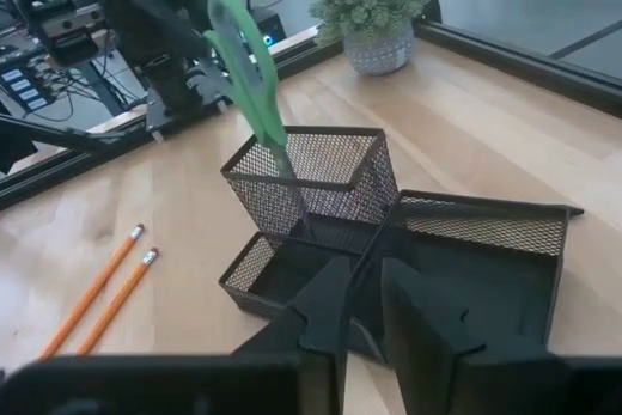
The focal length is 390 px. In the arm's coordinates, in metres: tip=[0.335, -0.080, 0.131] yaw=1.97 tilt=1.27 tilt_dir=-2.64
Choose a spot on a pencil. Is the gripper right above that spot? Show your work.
Pencil: pixel (80, 309)
Spot straight below the gripper: below the picture
Error right in the picture ≈ -0.305 m
Error up in the picture ≈ 0.150 m
Picture right, in the arm's axes = (cos(yaw), sin(yaw)) = (cos(1.97), sin(1.97)) = (-0.389, 0.921)
Picture up, in the arm's axes = (-sin(yaw), cos(yaw)) = (-0.921, -0.389)
Move = error right × picture right + error up × picture up = -0.305 × (-0.389, 0.921) + 0.150 × (-0.921, -0.389) = (-0.020, -0.339) m
Goal = tip + move = (0.335, -0.080) + (-0.020, -0.339) = (0.315, -0.419) m
Length of the move = √((-0.020)² + (-0.339)²) = 0.340 m
Lined up (within 0.02 m)? 0.340 ≥ 0.02, so no
